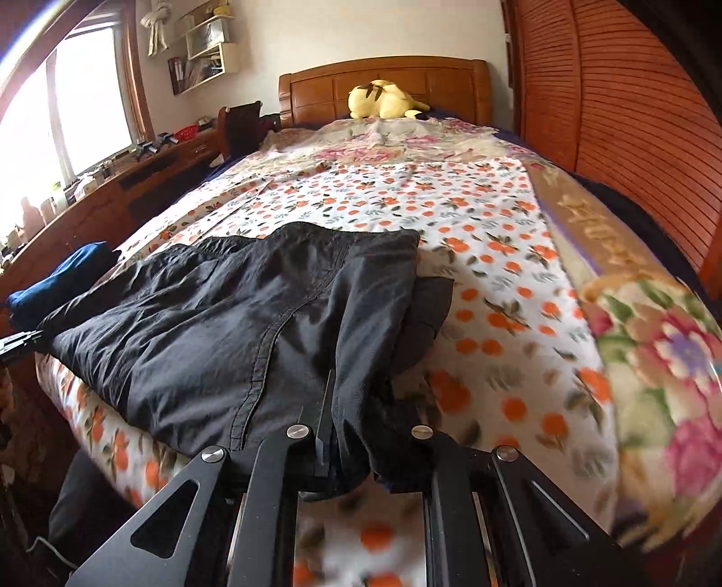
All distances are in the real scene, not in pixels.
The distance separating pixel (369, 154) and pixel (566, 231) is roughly 71.8 centimeters.
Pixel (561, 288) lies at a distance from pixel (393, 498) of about 27.6 centimeters.
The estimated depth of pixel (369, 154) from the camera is 85.0 centimeters.
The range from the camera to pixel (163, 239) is 54.4 centimeters.
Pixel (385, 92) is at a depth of 120.7 centimeters.
